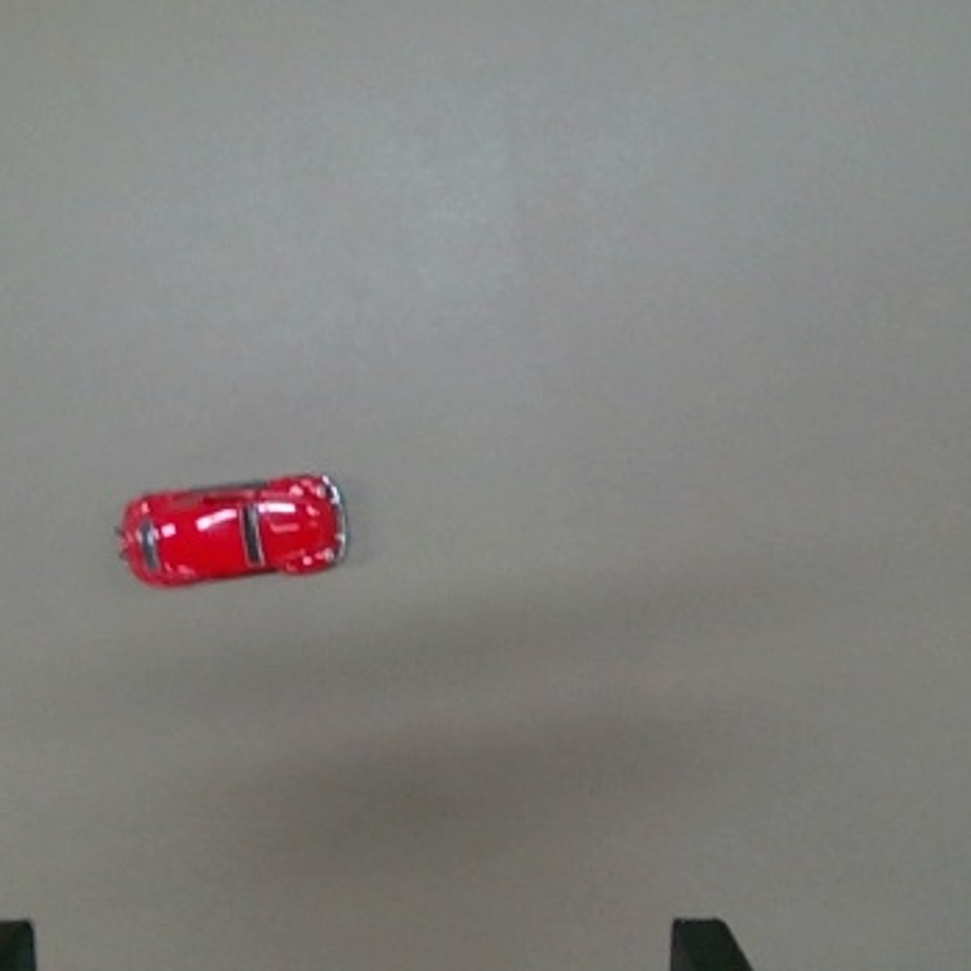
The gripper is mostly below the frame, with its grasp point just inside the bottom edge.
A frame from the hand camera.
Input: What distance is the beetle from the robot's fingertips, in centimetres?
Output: 35.3
